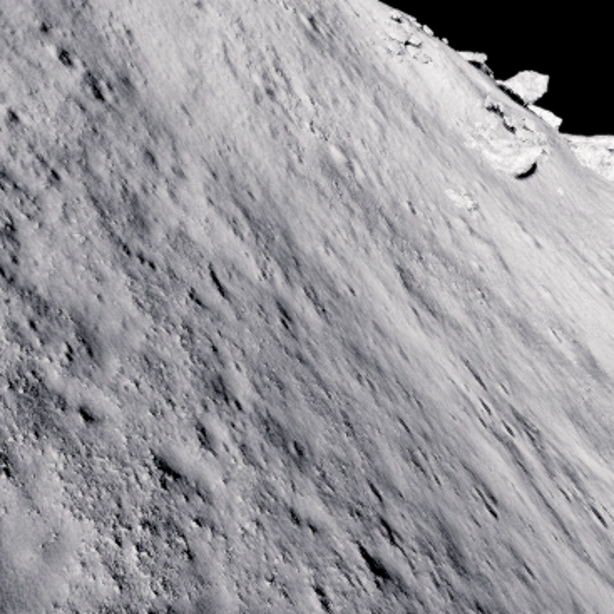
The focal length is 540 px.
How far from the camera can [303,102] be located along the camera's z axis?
2472 cm

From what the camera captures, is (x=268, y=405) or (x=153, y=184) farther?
(x=153, y=184)

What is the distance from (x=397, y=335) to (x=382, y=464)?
6.01m

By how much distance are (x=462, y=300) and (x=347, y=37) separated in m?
21.4

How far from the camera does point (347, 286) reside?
54.5 ft

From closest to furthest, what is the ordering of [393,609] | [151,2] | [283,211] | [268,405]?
[393,609], [268,405], [283,211], [151,2]

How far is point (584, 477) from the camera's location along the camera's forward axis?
18891 millimetres

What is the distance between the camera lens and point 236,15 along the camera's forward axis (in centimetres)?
2513

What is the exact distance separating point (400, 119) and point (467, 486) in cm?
2453

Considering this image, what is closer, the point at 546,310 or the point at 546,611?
the point at 546,611

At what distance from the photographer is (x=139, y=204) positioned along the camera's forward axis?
452 inches

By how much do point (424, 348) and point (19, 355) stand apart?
519 inches

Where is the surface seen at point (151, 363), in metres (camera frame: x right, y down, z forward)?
(-2.60, 0.94, 8.52)

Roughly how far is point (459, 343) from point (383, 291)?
360cm

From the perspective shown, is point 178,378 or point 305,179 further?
point 305,179

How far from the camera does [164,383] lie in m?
8.43

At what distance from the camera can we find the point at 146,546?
20.6ft

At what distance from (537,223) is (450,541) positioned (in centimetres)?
2882

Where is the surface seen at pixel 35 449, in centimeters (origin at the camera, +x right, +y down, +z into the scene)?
(-333, 175, 604)

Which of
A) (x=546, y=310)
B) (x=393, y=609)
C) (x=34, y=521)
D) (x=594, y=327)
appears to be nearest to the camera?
(x=34, y=521)

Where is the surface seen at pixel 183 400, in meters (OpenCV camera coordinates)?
(-2.05, 1.54, 8.47)

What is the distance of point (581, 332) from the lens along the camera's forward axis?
91.7ft

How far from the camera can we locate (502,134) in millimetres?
41791
